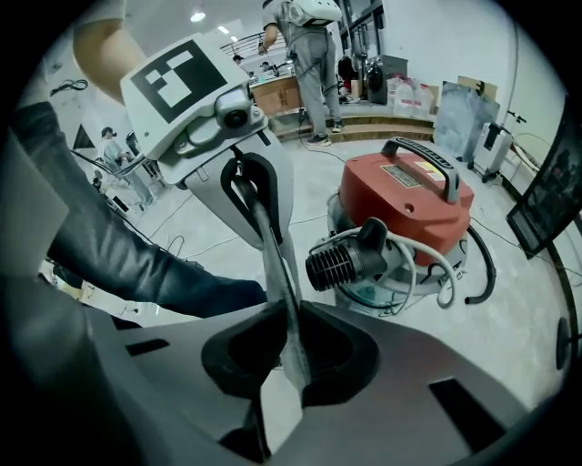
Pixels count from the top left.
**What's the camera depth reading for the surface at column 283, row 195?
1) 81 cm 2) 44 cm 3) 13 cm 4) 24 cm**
3

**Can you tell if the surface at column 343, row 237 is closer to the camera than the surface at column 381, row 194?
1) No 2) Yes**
1

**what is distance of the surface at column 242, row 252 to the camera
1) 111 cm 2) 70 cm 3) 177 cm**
2

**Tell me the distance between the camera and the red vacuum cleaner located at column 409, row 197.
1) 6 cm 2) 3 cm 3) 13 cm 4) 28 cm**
3

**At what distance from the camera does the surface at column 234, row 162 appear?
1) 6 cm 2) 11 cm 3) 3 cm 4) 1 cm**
2

